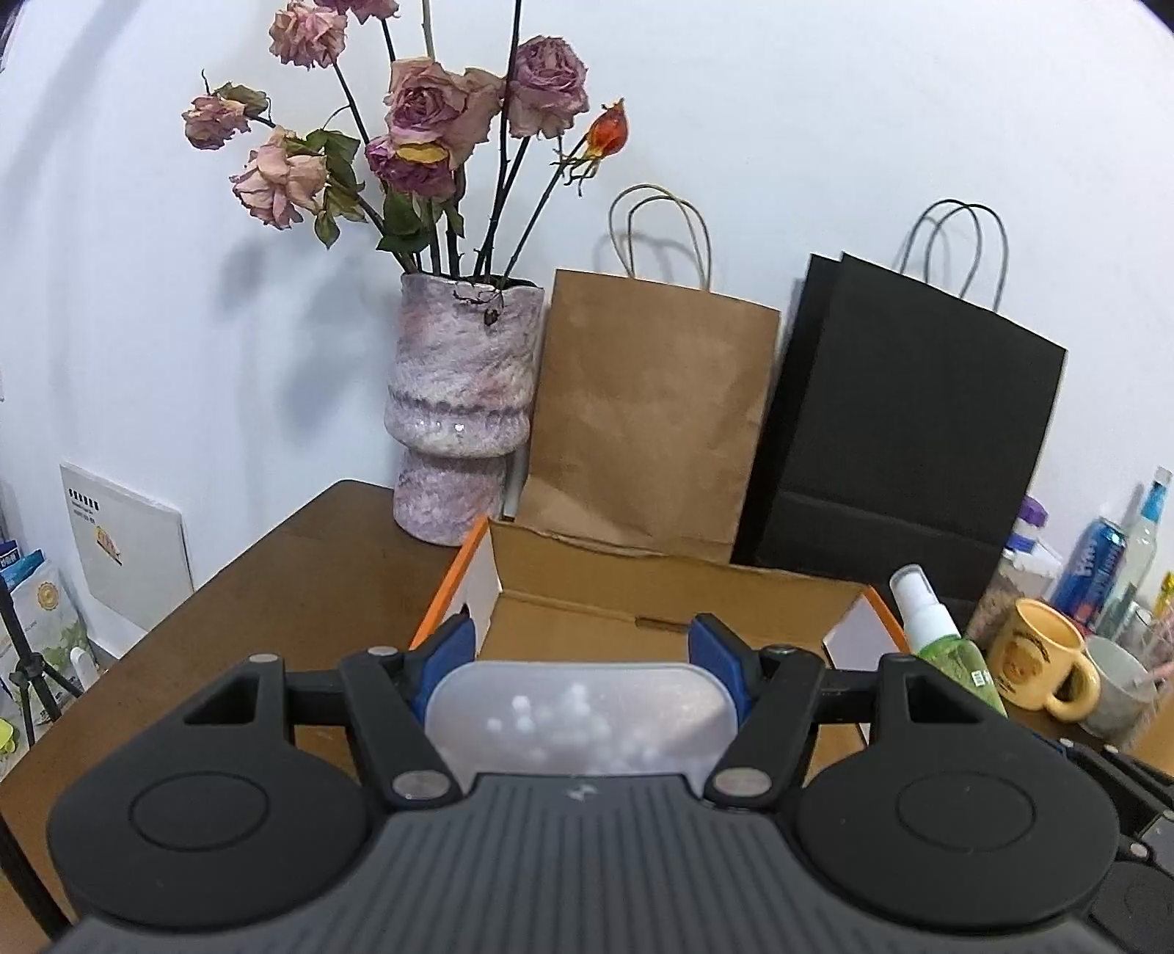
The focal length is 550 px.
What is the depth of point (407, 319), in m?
0.421
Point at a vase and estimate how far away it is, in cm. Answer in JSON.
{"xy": [462, 372], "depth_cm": 42.3}
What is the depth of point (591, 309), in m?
0.469
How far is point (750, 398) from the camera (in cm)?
46.5
